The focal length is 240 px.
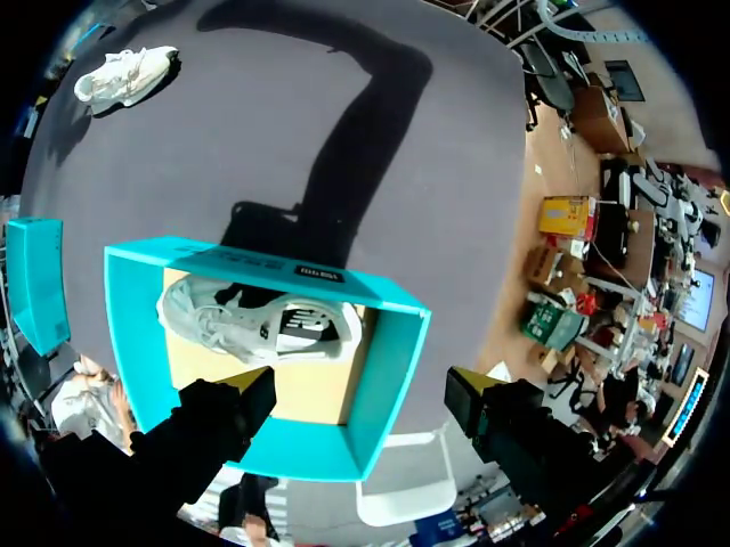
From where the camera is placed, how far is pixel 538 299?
4.181 feet

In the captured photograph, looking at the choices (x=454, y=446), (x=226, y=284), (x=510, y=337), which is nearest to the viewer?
(x=226, y=284)

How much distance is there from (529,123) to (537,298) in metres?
1.204

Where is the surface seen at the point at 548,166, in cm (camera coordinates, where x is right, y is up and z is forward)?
(134.0, 81.1, 122.5)

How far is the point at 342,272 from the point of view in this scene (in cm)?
31.5

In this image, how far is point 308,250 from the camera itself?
332mm

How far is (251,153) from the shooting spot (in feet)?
0.936

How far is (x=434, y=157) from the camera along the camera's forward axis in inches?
13.20

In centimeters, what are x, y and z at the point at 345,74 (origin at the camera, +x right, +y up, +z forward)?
(-2.8, 32.2, 27.9)

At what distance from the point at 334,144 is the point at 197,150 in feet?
0.703

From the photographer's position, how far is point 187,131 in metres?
0.251

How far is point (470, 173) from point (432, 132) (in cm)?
9.4

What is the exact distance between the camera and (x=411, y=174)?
0.335 metres

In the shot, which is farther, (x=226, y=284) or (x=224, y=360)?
(x=224, y=360)

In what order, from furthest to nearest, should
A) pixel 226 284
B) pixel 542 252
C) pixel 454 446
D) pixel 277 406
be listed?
pixel 542 252 → pixel 454 446 → pixel 277 406 → pixel 226 284

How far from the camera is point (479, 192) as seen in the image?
1.187 ft

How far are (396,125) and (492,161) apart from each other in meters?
0.188

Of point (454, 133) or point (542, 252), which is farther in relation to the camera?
point (542, 252)

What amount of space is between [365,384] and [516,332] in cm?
152.6

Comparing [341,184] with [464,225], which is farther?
[464,225]

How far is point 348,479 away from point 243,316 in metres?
0.286

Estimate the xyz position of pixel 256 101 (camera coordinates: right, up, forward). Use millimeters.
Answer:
(-162, 267, 265)

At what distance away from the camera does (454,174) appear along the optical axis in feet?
1.139
